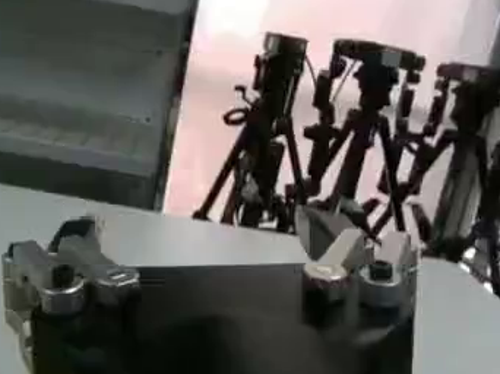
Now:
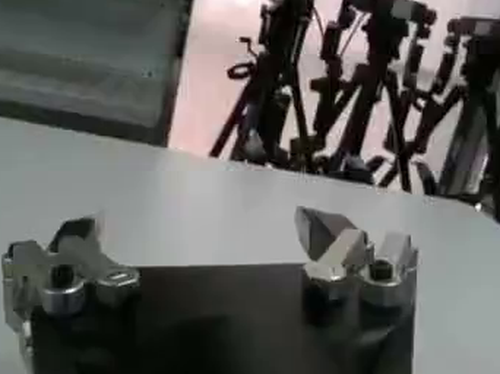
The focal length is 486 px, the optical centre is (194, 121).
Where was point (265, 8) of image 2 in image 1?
[259, 57]
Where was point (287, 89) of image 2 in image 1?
[281, 138]
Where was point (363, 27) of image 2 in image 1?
[354, 74]
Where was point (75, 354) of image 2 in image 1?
on the gripper
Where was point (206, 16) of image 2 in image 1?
[202, 63]
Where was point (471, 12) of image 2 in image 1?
[460, 55]
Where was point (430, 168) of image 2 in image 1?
[424, 209]
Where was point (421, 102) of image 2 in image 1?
[414, 146]
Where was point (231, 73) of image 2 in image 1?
[227, 119]
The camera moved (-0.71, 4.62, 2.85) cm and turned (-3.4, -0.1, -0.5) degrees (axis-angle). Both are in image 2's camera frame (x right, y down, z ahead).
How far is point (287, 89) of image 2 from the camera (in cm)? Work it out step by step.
Same point in image 1: (281, 138)
Lens distortion: small
With the camera's turn undone = (281, 138) rotated by (3.4, 0.1, 0.5) degrees = (282, 110)
Parallax in y = 110 - 89 = 21 px
Pixels from centre = 110 - 121 = -11 px
Depth = (focal length · move down - pixels from centre · move ahead) / parallax = (486 · 4.62 - (-11) · 2.85) / 21 = (2245.32 - (-31.35)) / 21 = 2276.67 / 21 = 108.4 cm
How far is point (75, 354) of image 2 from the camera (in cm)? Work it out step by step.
Same point in image 1: it moves with the camera, so can't triangulate
Depth ≈ 10.9 cm
